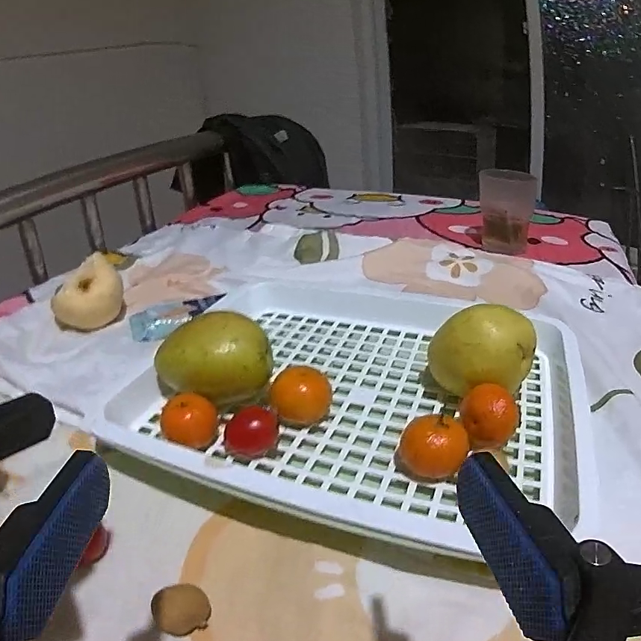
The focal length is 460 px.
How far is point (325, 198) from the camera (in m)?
0.903
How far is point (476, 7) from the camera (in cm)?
154.0
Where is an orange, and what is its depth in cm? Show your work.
Pixel: (300, 394)
Edges: (269, 395), (332, 395)
Size in the image = 332 − 269 = 63 px
True size ≈ 4.0 cm
Distance = focal length × true size ÷ size in the image = 460 × 4.0 ÷ 63 = 29.2 cm
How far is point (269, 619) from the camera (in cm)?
18.9
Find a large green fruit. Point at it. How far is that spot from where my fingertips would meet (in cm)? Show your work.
Where the fingertips would meet: at (281, 453), depth ≈ 12.9 cm
Large green fruit: at (221, 356), depth ≈ 28.9 cm
Forward = object depth − fingertip depth = 28.9 − 12.9 = 16.0 cm
Right of the fingertips ≈ -3.7 cm
Down from the fingertips ≈ -1.8 cm
Distance = √(forward² + right² + down²) = √(16.0² + (-3.7)² + (-1.8)²) = 16.5 cm
